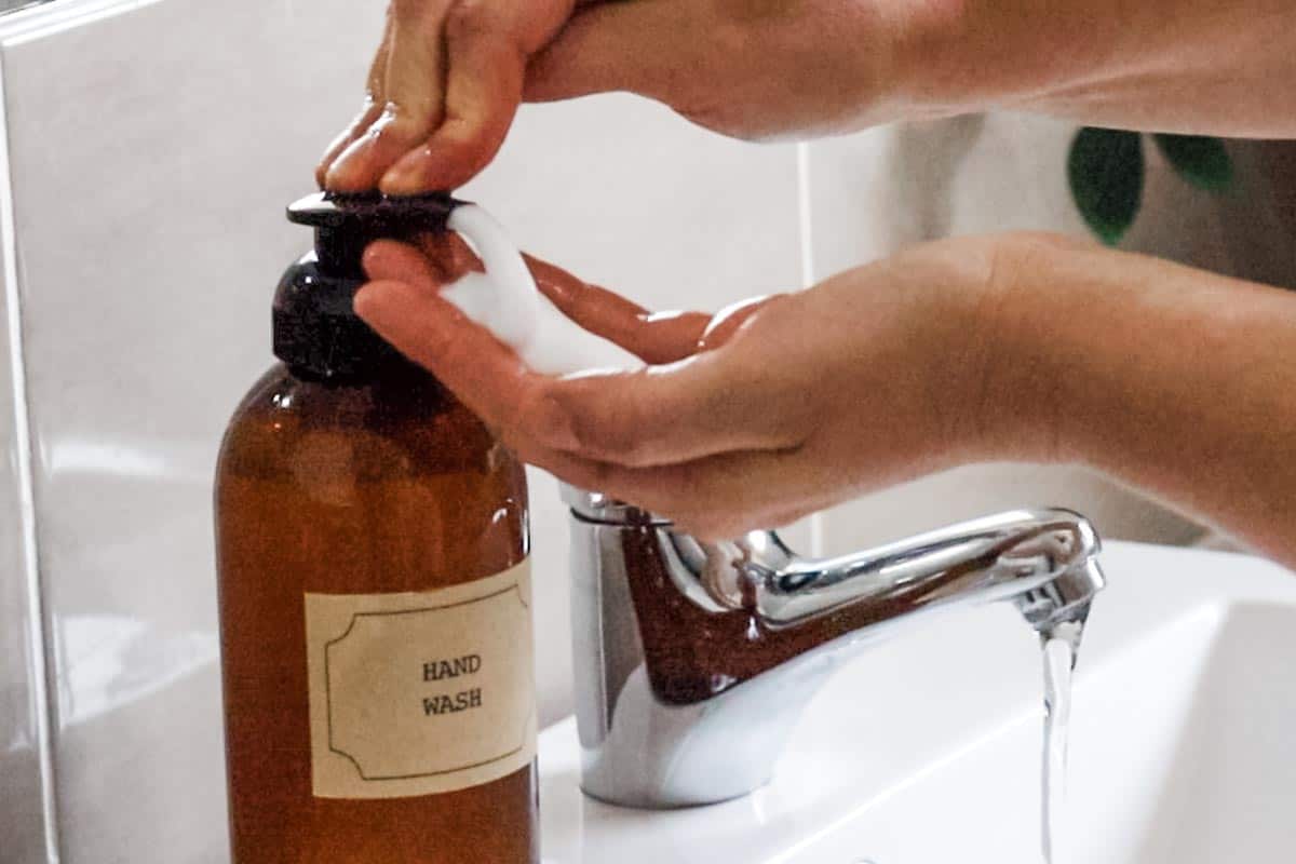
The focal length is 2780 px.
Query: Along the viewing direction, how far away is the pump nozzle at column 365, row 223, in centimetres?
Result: 63.1 cm
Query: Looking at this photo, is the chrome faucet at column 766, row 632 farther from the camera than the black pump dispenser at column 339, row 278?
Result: yes
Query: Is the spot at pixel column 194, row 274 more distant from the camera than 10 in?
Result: yes
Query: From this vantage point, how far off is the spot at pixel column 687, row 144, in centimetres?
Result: 92.8 cm
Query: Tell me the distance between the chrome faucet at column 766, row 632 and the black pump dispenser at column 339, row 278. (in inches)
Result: 8.6 in
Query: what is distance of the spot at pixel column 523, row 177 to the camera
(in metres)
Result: 0.856 m
